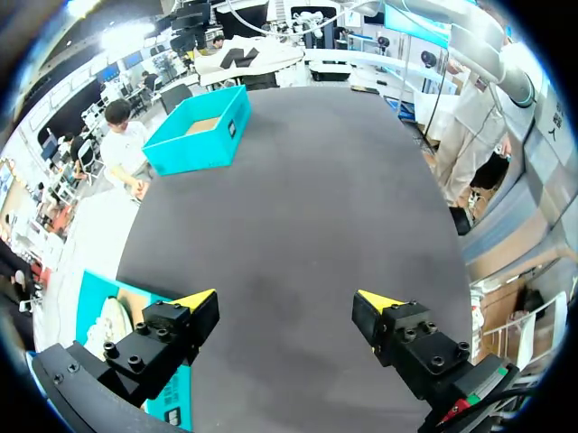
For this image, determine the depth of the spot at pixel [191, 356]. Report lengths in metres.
0.064m

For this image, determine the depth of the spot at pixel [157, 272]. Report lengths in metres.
0.389m

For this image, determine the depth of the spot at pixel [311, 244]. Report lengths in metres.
0.397m

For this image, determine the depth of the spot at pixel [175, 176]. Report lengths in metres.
0.564m

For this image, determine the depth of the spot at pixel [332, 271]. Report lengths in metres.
0.361m

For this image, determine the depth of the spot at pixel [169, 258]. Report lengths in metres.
0.407m

